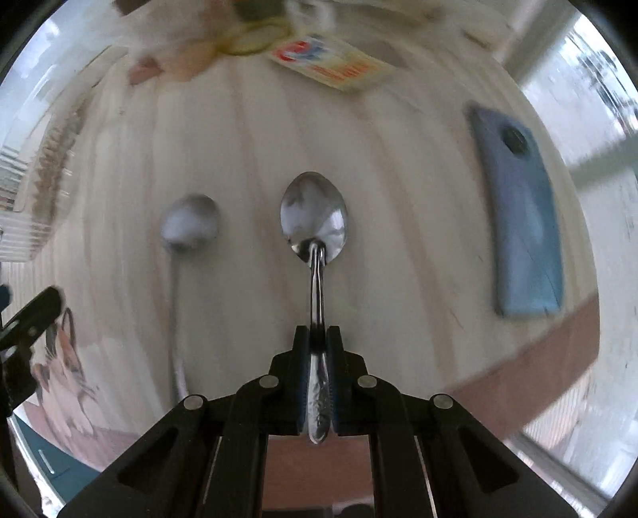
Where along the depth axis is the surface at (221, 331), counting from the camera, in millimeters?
about 120mm

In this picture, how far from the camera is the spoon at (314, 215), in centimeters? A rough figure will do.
about 12cm

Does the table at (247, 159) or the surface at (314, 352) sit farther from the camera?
the table at (247, 159)

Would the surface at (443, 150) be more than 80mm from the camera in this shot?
yes

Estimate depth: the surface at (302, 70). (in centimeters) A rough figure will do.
about 13cm

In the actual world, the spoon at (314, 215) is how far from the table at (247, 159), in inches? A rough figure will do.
about 2in

